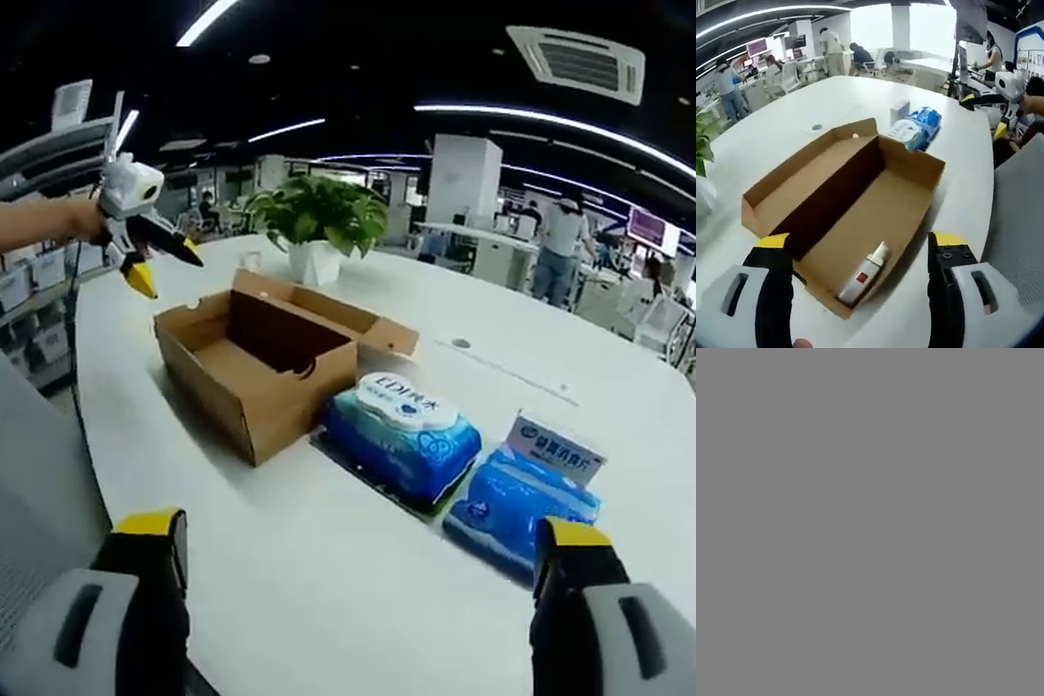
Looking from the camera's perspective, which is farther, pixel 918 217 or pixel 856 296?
pixel 918 217

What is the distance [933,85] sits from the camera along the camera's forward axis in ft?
7.047

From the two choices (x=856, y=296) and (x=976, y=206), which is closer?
(x=856, y=296)

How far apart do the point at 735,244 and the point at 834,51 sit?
371.1 cm

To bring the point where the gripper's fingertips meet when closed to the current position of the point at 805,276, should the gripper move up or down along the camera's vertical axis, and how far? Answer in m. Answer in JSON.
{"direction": "down", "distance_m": 0.104}

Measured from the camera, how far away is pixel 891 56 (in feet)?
11.743

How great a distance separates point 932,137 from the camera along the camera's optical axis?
46.9cm

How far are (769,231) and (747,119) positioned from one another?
805 millimetres

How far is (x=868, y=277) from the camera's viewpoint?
19.2 centimetres

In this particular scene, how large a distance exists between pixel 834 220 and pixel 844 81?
987 mm

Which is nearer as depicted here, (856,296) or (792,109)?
(856,296)

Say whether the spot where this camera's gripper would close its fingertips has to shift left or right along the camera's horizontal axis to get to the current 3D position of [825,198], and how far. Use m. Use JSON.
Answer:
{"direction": "left", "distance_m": 0.061}

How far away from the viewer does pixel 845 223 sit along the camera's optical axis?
0.922 feet

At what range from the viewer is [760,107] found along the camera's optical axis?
219.5 centimetres

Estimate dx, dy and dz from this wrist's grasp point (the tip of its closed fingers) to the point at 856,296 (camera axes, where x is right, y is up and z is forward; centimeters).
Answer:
(-0.2, -13.2, 4.5)

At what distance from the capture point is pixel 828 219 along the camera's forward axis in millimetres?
273

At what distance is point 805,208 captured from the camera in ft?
0.710

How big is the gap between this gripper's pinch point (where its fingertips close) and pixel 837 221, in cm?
17.0

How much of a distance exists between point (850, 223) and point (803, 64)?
13.313 ft

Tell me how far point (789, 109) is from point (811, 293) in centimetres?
76.0

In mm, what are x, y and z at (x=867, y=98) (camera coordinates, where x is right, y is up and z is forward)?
(-7, 366, 682)

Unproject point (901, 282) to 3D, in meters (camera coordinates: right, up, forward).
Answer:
(0.057, -0.182, 0.208)

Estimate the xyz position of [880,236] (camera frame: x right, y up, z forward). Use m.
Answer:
(0.022, -0.114, 0.264)

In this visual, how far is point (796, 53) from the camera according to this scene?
2.476 m

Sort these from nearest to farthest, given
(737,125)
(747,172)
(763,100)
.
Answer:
(747,172) → (737,125) → (763,100)

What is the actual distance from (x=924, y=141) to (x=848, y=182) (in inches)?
9.92

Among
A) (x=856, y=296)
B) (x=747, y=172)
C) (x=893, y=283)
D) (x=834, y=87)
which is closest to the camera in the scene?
(x=856, y=296)
